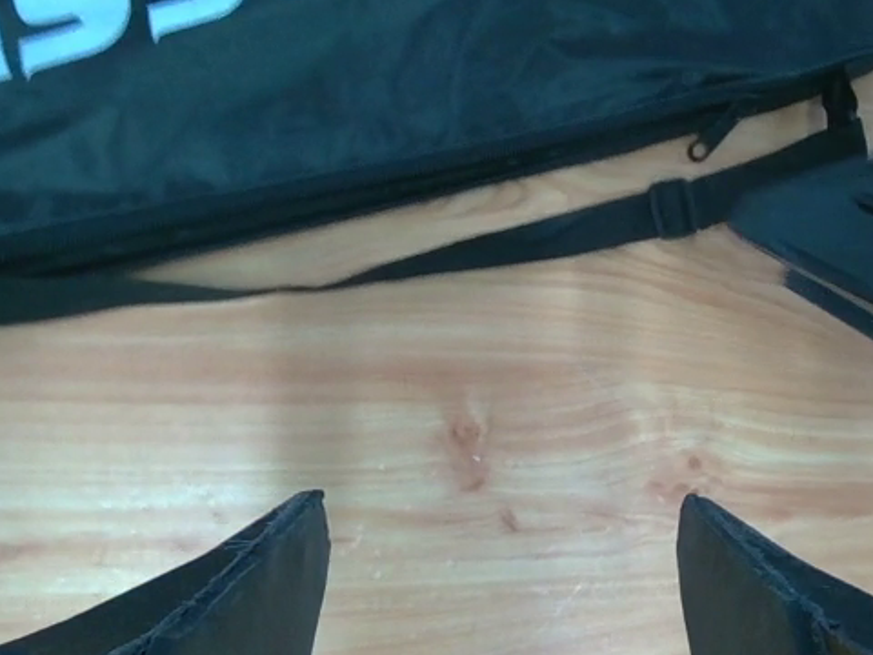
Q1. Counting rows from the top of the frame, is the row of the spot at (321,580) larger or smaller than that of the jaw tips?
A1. larger

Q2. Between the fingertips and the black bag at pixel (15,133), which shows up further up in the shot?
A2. the black bag at pixel (15,133)

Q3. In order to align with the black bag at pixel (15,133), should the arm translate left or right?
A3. left

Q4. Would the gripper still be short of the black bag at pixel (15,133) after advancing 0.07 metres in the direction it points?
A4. yes

